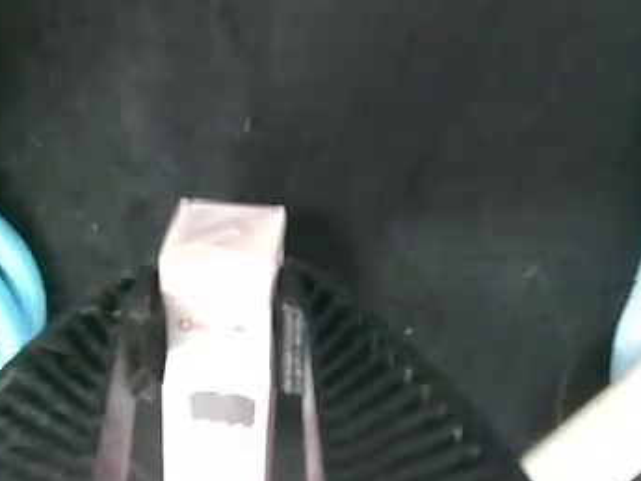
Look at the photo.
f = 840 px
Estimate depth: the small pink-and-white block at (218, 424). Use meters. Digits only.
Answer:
0.132
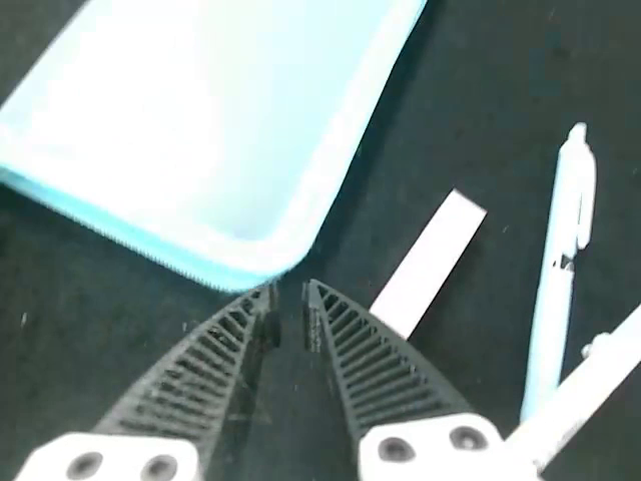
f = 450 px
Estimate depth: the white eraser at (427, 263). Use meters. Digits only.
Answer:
0.184
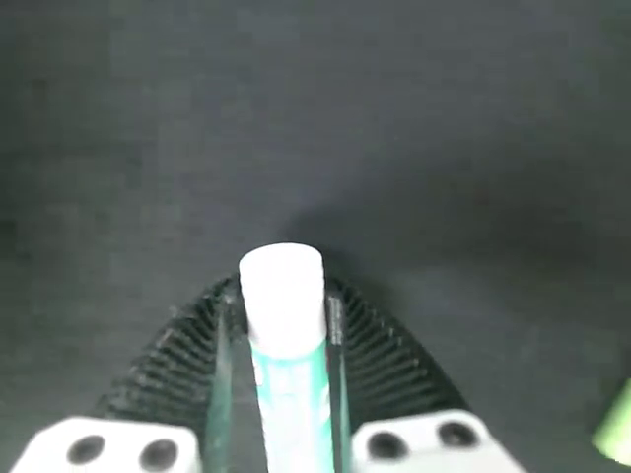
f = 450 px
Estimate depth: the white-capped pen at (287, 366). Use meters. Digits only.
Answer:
0.122
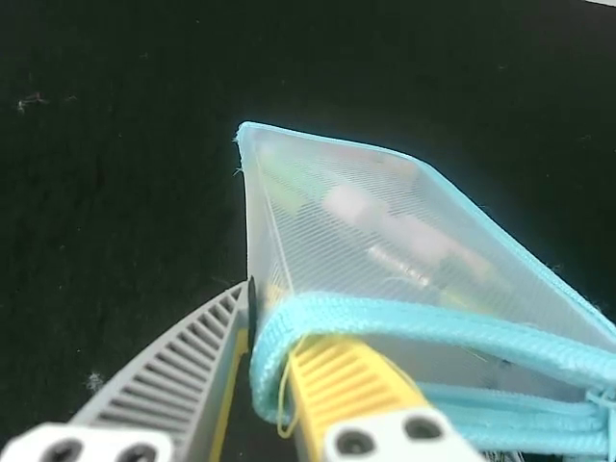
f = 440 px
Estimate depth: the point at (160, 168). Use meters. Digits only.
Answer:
0.295
